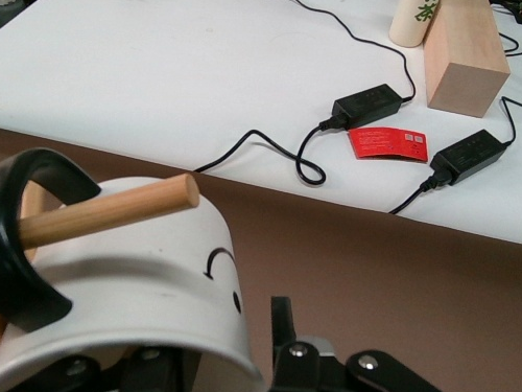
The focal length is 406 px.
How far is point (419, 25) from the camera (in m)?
0.748
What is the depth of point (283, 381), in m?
0.099
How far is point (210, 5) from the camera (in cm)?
82.3
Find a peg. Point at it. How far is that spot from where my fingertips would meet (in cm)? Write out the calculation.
Where the fingertips would meet: pixel (237, 321), depth ≈ 16.4 cm
Peg: pixel (108, 213), depth ≈ 11.0 cm
Ahead = object depth − fingertip depth = 11.0 − 16.4 = -5.4 cm
Right of the fingertips ≈ -3.2 cm
Down from the fingertips ≈ -5.0 cm
Distance = √(ahead² + right² + down²) = √((-5.4)² + (-3.2)² + (-5.0)²) = 8.0 cm
